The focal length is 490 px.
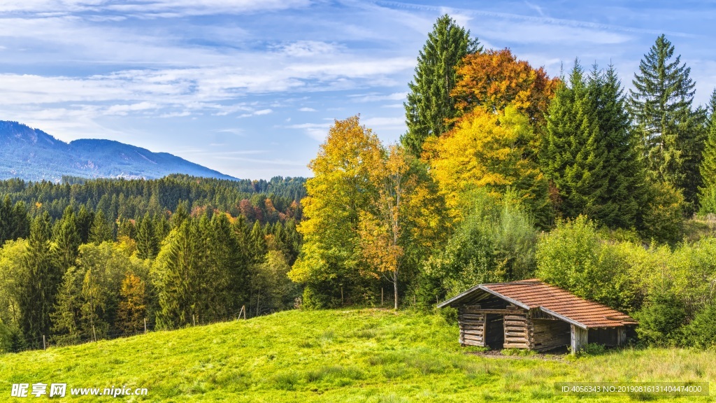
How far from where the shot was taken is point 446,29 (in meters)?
59.1

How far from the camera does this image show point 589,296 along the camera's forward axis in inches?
1075

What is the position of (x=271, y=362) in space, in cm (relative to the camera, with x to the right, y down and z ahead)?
(-425, 793, 2431)

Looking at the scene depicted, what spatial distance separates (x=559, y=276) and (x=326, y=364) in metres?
14.6

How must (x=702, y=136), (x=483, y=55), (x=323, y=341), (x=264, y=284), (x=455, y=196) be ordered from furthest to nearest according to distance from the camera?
(x=264, y=284) > (x=702, y=136) > (x=483, y=55) > (x=455, y=196) > (x=323, y=341)

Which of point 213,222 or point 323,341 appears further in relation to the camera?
point 213,222

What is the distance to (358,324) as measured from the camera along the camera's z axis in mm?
33344

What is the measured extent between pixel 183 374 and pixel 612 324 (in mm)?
20517

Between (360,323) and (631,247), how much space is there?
17708 millimetres

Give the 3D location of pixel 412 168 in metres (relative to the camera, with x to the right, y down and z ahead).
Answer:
(4.53, -2.72, 41.31)

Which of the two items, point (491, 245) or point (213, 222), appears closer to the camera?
point (491, 245)

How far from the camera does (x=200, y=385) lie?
20.9 m

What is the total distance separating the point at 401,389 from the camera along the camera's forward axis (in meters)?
18.9

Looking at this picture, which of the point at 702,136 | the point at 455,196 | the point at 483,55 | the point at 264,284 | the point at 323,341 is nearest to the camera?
the point at 323,341

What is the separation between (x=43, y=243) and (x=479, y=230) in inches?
2526

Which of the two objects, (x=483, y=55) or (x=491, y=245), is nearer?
(x=491, y=245)

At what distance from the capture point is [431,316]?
33875 millimetres

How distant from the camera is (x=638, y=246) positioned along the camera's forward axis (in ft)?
97.5

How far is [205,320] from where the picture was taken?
6194 centimetres

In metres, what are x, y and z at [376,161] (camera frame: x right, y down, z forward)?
(1.46, -3.11, 38.94)

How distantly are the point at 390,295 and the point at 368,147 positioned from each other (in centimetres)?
1287

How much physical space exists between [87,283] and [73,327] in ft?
18.3

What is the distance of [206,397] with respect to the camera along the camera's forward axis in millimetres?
19438
